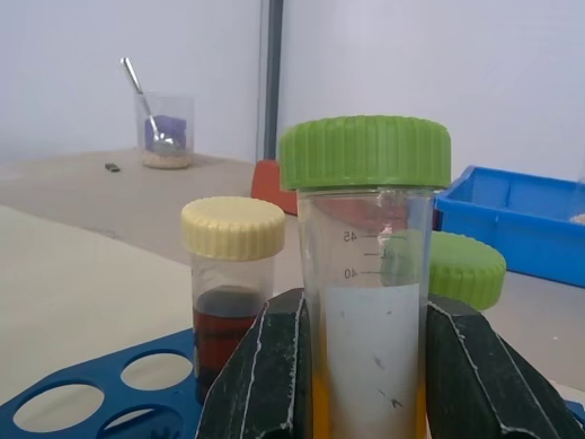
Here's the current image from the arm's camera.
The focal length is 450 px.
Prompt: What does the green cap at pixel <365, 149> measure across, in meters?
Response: 0.011 m

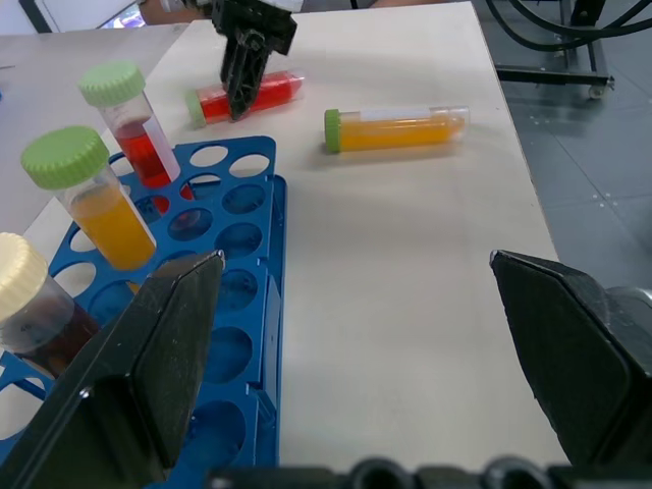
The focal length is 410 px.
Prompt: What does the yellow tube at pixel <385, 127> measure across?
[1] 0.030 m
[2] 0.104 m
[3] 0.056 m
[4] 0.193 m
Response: 1

